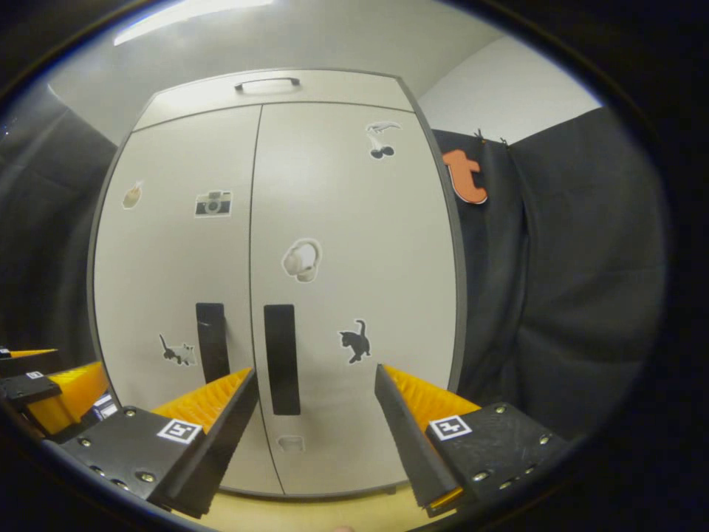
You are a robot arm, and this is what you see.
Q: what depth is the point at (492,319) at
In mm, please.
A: 737 mm
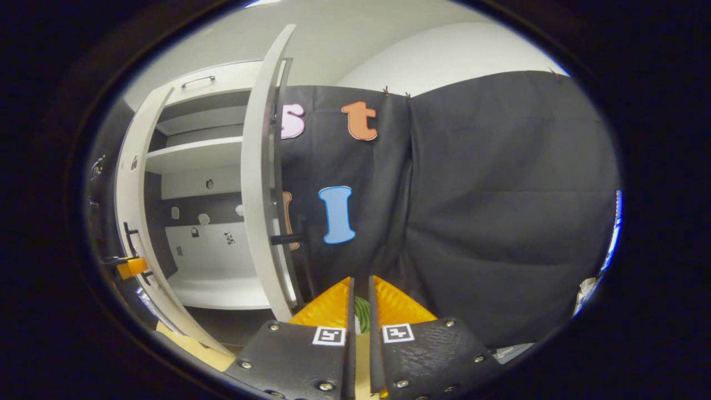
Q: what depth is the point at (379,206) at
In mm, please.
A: 821 mm
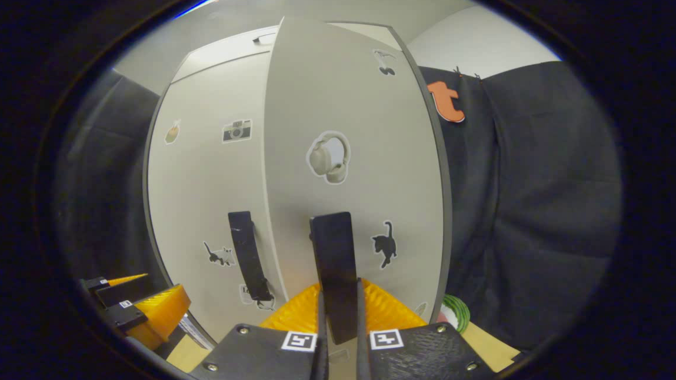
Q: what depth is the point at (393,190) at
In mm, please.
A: 175 mm
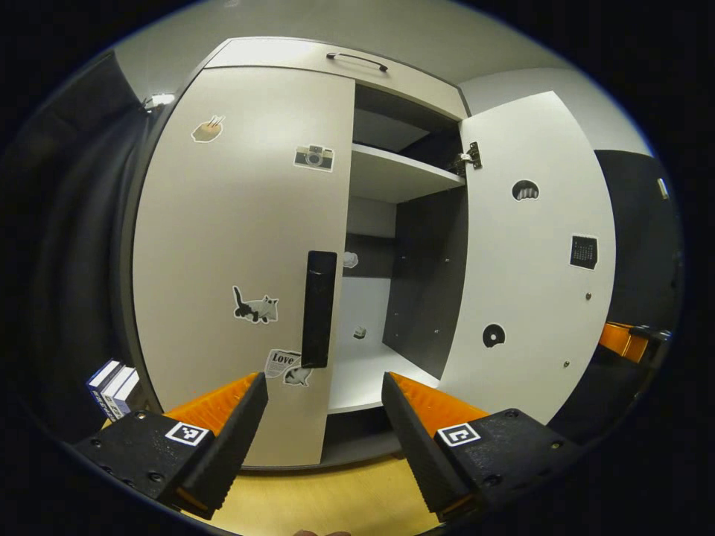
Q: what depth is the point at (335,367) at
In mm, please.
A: 500 mm
